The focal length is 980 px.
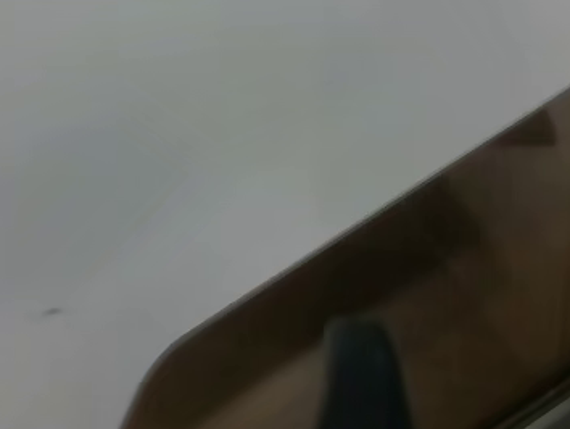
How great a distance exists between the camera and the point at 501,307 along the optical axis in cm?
127.5

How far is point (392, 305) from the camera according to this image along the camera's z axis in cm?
125.1

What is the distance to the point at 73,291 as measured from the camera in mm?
345

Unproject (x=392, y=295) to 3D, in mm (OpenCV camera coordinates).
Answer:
(134, 102, 1256)

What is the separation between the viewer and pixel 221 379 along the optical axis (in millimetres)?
1081

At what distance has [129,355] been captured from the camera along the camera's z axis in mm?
341

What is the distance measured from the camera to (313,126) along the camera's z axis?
369 millimetres

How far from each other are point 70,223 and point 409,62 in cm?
14.3

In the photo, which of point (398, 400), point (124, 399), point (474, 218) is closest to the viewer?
point (398, 400)

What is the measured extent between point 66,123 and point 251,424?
2.487 feet

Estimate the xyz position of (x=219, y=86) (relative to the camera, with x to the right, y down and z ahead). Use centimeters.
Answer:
(-2.5, -4.9, 37.1)

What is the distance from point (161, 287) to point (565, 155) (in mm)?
1079

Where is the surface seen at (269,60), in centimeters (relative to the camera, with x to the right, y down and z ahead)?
(-0.6, -5.9, 37.5)

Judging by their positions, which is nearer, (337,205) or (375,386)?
(375,386)

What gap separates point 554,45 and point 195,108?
0.466 ft

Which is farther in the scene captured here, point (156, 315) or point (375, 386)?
point (156, 315)

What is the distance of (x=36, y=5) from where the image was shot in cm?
37.3

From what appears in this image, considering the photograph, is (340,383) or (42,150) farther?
(42,150)

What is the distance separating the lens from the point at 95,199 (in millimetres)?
355

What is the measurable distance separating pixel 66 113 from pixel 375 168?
0.383ft

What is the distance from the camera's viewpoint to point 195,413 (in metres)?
1.067

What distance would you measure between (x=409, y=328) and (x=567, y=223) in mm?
259

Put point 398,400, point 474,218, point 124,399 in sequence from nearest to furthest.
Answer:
1. point 398,400
2. point 124,399
3. point 474,218
